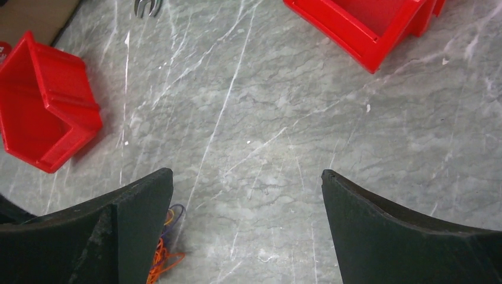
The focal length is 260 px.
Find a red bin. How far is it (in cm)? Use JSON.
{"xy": [51, 122], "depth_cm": 43.9}
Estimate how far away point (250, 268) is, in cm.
28.0
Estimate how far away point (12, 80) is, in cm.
42.1
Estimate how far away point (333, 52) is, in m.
0.262
